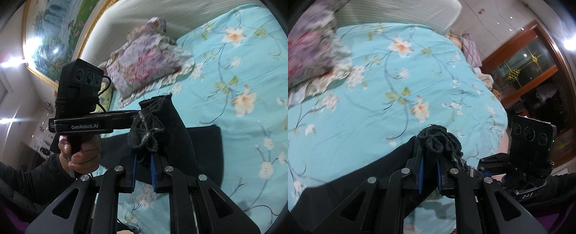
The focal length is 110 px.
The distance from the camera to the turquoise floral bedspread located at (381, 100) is 24.7 centimeters.
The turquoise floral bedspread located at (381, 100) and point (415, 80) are 12.1 centimeters apart.
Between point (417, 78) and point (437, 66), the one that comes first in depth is point (417, 78).
